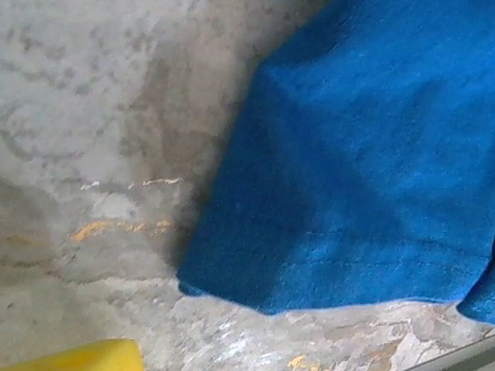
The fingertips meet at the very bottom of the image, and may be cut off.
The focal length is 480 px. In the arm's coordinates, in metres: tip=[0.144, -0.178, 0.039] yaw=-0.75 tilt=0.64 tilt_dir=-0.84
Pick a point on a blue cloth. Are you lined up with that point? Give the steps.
Blue cloth: pixel (432, 126)
Where the gripper would land, going straight down: (276, 316)
Error right in the picture ≈ 0.053 m
Error up in the picture ≈ 0.030 m
Picture right, in the arm's axes = (cos(yaw), sin(yaw)) = (cos(-0.75), sin(-0.75)) = (0.732, -0.682)
Picture up, in the arm's axes = (-sin(yaw), cos(yaw)) = (0.682, 0.732)
Move = error right · picture right + error up · picture up = 0.053 · (0.732, -0.682) + 0.030 · (0.682, 0.732) = (0.059, -0.014) m
New position = tip + move = (0.144, -0.178) + (0.059, -0.014) = (0.203, -0.192) m
Distance to move = √(0.059² + (-0.014)²) = 0.061 m
Lined up (within 0.02 m)? 0.061 ≥ 0.02, so no
